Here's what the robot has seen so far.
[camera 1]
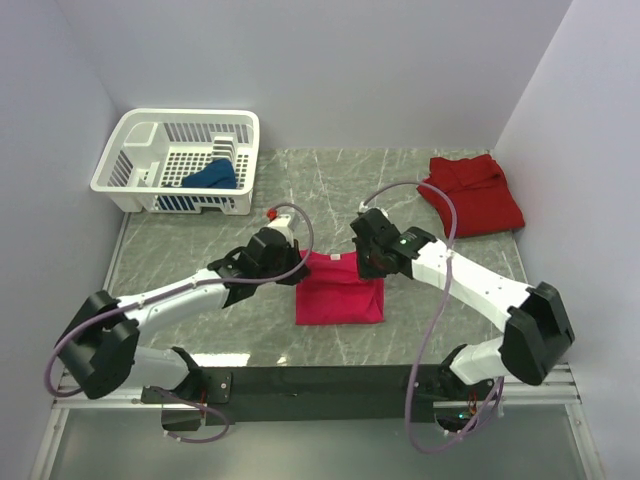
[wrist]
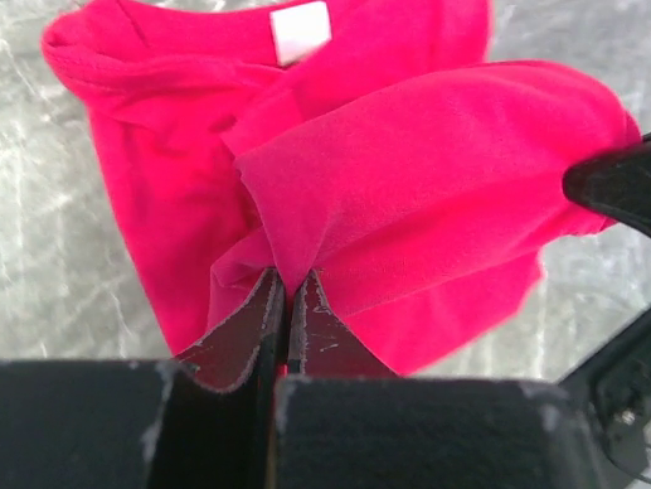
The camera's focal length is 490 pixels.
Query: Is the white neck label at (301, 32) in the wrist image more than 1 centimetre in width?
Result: Yes.
